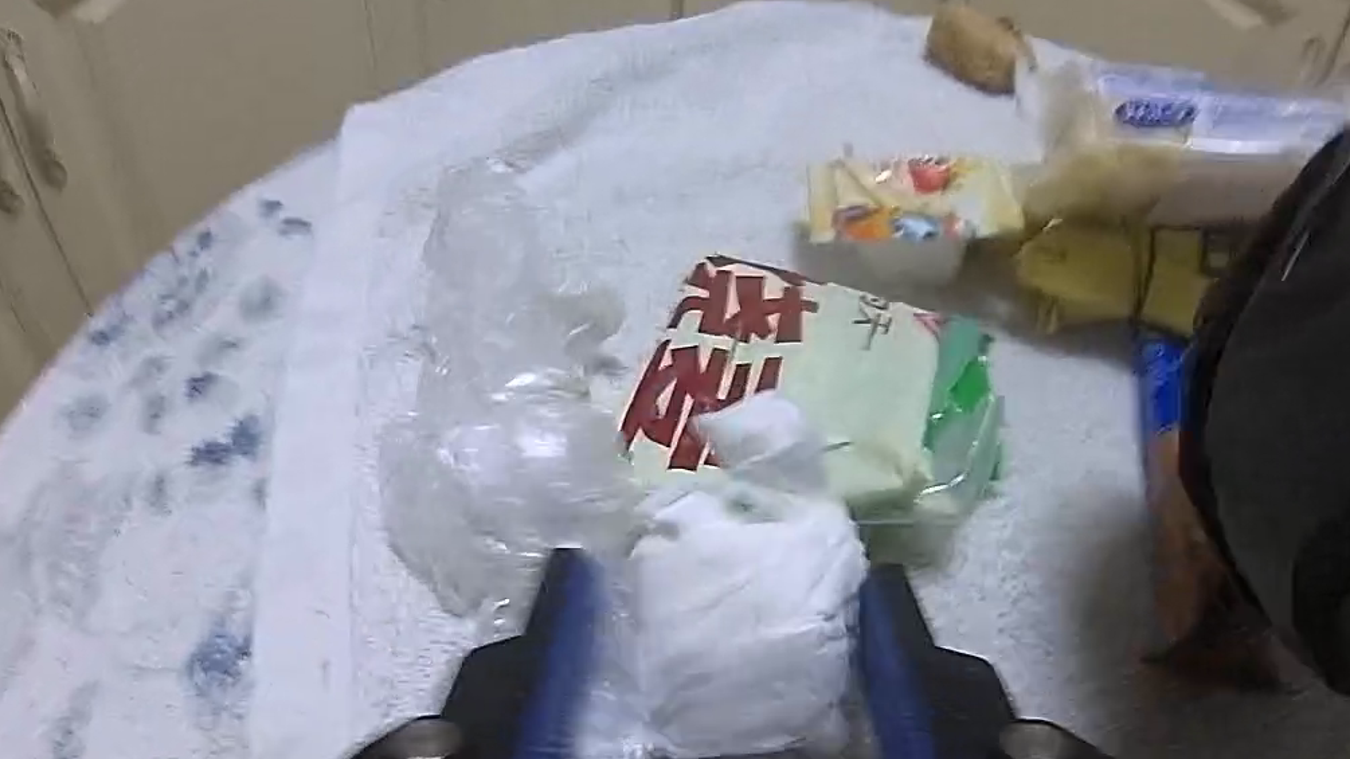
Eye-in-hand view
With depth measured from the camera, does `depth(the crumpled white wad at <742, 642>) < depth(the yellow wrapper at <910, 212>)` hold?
Yes.
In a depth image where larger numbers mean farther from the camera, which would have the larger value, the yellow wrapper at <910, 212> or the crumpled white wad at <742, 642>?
The yellow wrapper.
